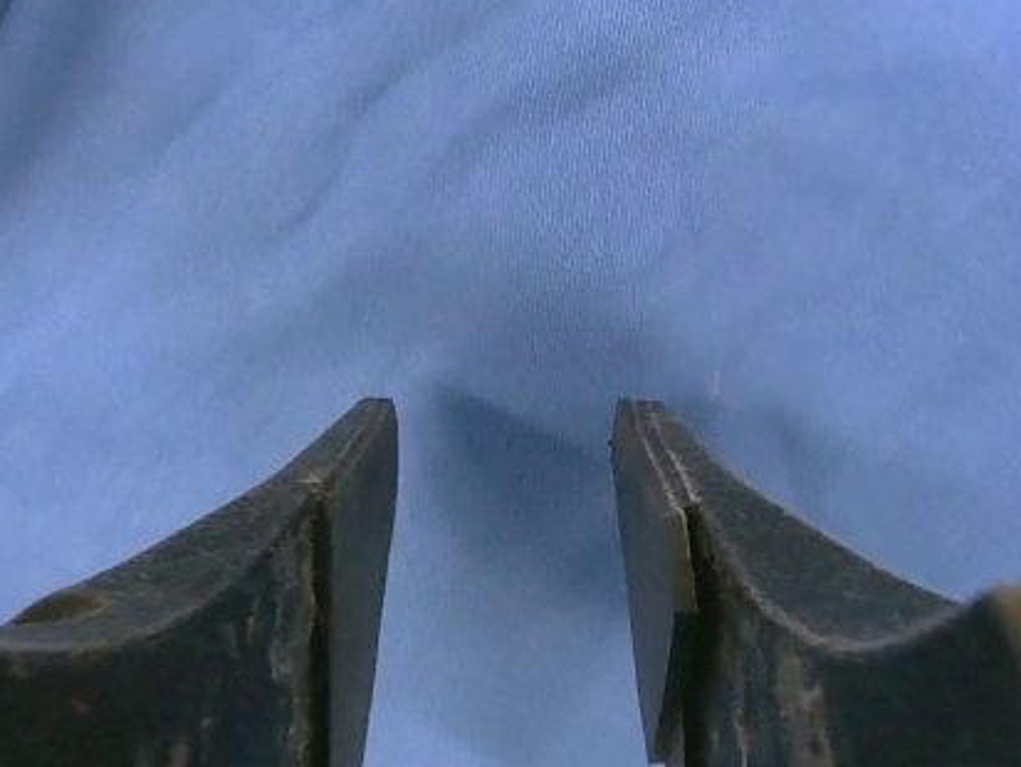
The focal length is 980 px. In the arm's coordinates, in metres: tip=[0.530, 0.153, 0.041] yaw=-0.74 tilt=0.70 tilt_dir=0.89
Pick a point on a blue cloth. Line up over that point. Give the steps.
Blue cloth: pixel (824, 75)
Spot straight below the gripper: (511, 395)
Gap right in the image ≈ 0.048 m
Gap up in the image ≈ 0.051 m
Image right, in the arm's axes = (cos(yaw), sin(yaw)) = (cos(-0.74), sin(-0.74)) = (0.738, -0.674)
Image up, in the arm's axes = (-sin(yaw), cos(yaw)) = (0.674, 0.738)
Move = gap right · image right + gap up · image up = 0.048 · (0.738, -0.674) + 0.051 · (0.674, 0.738) = (0.070, 0.005) m
Target = tip + move = (0.530, 0.153) + (0.070, 0.005) = (0.600, 0.158) m
Length of the move = √(0.070² + 0.005²) = 0.070 m
Lined up already (within 0.02 m)? 0.070 ≥ 0.02, so no
